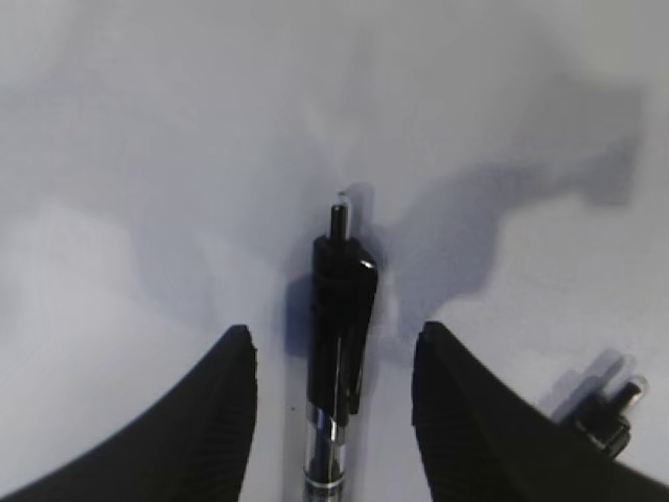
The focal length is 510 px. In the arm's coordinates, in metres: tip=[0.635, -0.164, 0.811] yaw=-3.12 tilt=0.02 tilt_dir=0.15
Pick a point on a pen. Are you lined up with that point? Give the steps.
Pen: pixel (345, 274)
Going straight down, the gripper lands at: (331, 329)
Gap right in the picture ≈ 0.003 m
Gap up in the picture ≈ 0.014 m
Picture right, in the arm's axes = (cos(yaw), sin(yaw)) = (cos(-3.12), sin(-3.12)) = (-1.000, -0.022)
Picture up, in the arm's axes = (-sin(yaw), cos(yaw)) = (0.022, -1.000)
Move = gap right * picture right + gap up * picture up = 0.003 * (-1.000, -0.022) + 0.014 * (0.022, -1.000) = (-0.003, -0.014) m
Goal = tip + move = (0.635, -0.164) + (-0.003, -0.014) = (0.632, -0.178) m
Distance to move = sqrt((-0.003)^2 + (-0.014)^2) = 0.014 m
Lined up (within 0.02 m)? 0.014 < 0.02, so yes
